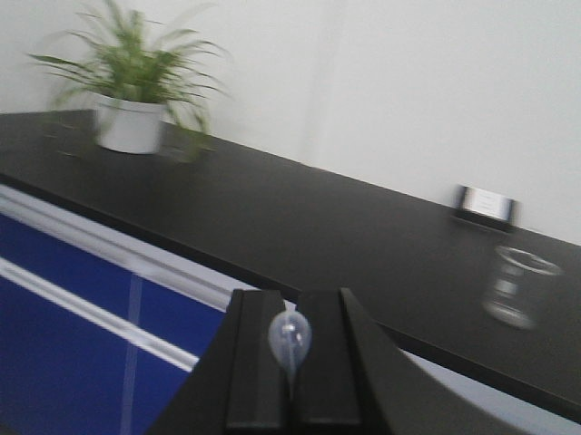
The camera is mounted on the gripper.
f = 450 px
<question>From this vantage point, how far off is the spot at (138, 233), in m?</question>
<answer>about 0.751 m</answer>
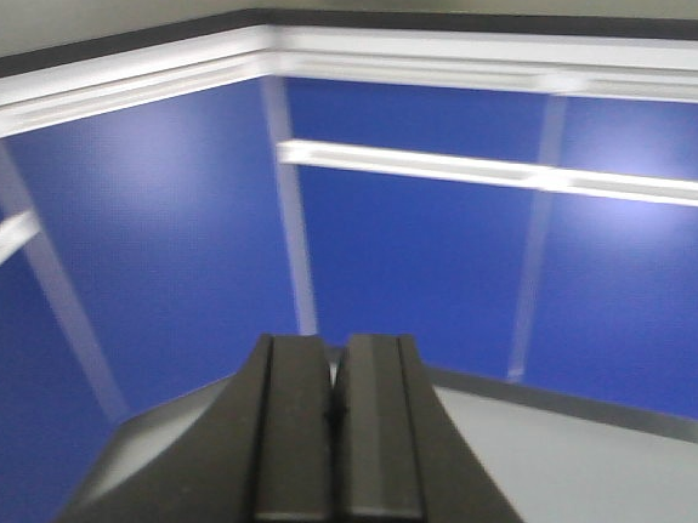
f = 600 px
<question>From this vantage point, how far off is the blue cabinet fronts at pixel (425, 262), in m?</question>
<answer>about 0.985 m</answer>
